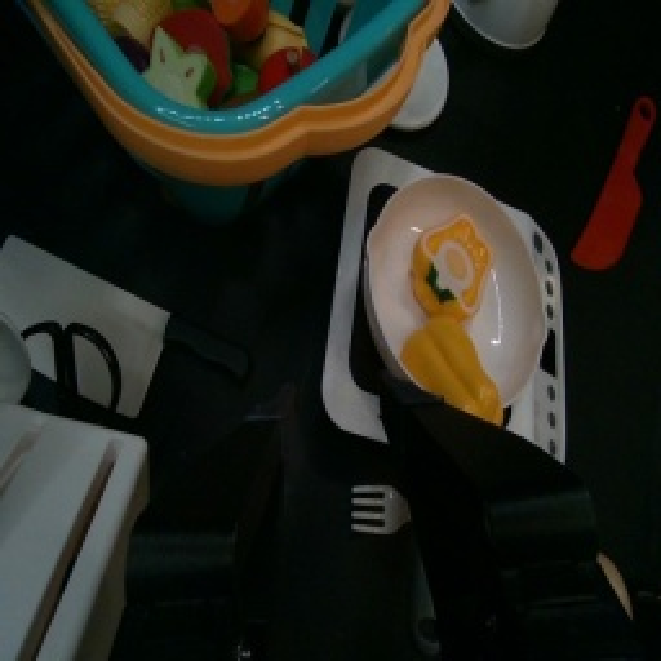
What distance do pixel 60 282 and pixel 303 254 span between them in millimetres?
161

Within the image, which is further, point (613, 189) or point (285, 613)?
point (613, 189)

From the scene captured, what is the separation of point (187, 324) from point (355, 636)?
0.603 ft

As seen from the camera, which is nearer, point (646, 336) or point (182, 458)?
point (182, 458)

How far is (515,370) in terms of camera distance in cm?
28.6

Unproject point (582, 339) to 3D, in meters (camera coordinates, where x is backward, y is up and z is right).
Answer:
(-0.354, -0.004, 0.220)

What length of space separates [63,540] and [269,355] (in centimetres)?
15.9

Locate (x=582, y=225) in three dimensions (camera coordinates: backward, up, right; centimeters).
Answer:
(-38.4, 7.7, 24.0)

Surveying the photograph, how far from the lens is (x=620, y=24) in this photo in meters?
0.468

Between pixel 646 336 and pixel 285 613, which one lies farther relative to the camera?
pixel 646 336

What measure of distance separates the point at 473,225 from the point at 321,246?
0.113 metres

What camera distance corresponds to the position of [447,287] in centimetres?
27.5

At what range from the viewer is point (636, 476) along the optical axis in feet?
1.092

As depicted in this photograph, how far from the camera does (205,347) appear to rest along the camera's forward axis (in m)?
0.265

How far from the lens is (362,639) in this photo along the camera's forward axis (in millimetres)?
252

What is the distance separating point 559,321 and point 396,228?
157mm

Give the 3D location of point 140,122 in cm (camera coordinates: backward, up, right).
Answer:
(-15.7, 6.2, -7.5)

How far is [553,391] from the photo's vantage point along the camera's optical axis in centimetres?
31.4

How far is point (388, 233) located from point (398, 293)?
0.032 m

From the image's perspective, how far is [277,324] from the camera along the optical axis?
28.7cm

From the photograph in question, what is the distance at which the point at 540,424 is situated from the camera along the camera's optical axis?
0.302 m
